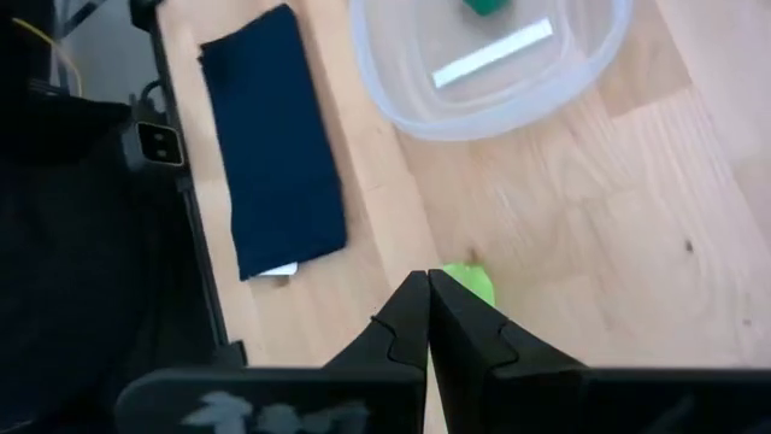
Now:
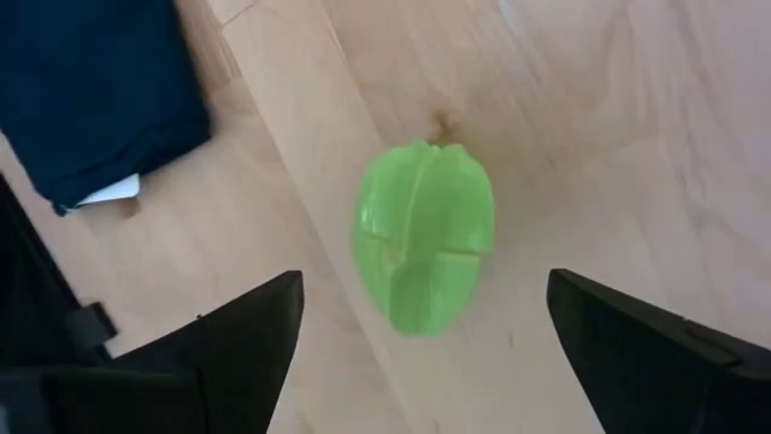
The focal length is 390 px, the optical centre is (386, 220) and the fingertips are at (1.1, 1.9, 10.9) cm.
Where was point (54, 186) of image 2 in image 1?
[251, 262]
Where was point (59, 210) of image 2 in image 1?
[244, 277]
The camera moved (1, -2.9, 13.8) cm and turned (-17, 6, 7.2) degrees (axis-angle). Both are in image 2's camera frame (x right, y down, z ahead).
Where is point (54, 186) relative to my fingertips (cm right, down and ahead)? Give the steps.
In image 1: (251, 262)
Lens distortion: small
Without the rotation = (251, 262) rotated by (17, -6, -7.2) degrees = (202, 165)
Parallax in x = 202 - 54 = 148 px
Pixels from centre = 202 - 386 = -184 px
Depth = (focal length × move right - pixels from centre × move ahead) / parallax = (390 × 1 - (-184) × 13.8) / 148 = (390 - (-2539.2)) / 148 = 2929.2 / 148 = 19.8 cm
Right of the camera ≈ -17.1 cm
Down from the camera ≈ -1.7 cm
Offset = (right, down, depth) - fingertips = (-17.1, -1.7, 19.8) - (1.1, 1.9, 10.9) = (-18.2, -3.6, 8.9) cm
Between the fingers? no
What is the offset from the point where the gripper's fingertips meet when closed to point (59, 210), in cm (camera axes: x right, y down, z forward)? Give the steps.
In image 1: (244, 277)
Lens distortion: small
Without the rotation = (244, 277) rotated by (17, -6, -7.2) degrees = (198, 181)
Parallax in x = 198 - 59 = 139 px
Pixels from centre = 198 - 386 = -188 px
Depth = (focal length × move right - pixels from centre × move ahead) / parallax = (390 × 1 - (-188) × 13.8) / 139 = (390 - (-2594.4)) / 139 = 2984.4 / 139 = 21.5 cm
Right of the camera ≈ -18.3 cm
Down from the camera ≈ -0.5 cm
Offset = (right, down, depth) - fingertips = (-18.3, -0.5, 21.5) - (1.1, 1.9, 10.9) = (-19.4, -2.4, 10.6) cm
Between the fingers? no
